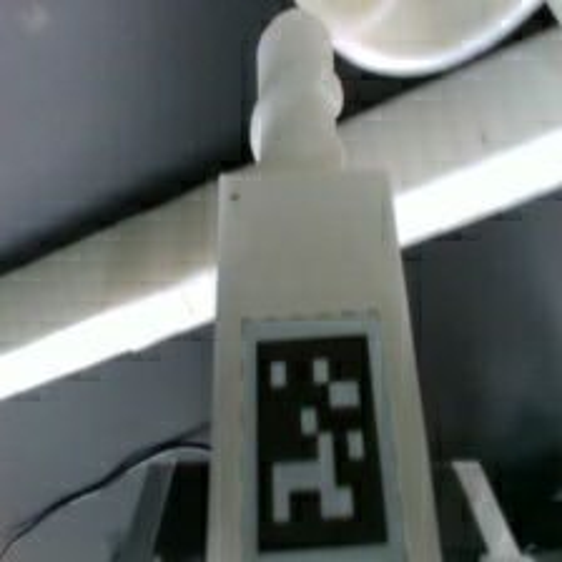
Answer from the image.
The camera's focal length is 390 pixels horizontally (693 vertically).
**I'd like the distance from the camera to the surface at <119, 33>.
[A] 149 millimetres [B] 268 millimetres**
[A]

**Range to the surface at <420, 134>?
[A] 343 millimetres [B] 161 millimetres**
[B]

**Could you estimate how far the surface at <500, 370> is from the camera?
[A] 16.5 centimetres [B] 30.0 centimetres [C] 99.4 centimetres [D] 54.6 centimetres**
[B]

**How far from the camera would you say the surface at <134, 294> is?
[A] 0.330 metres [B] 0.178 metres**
[B]

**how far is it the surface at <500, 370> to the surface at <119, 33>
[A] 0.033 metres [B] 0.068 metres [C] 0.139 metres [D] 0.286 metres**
[D]

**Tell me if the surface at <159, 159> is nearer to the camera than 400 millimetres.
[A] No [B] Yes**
[B]

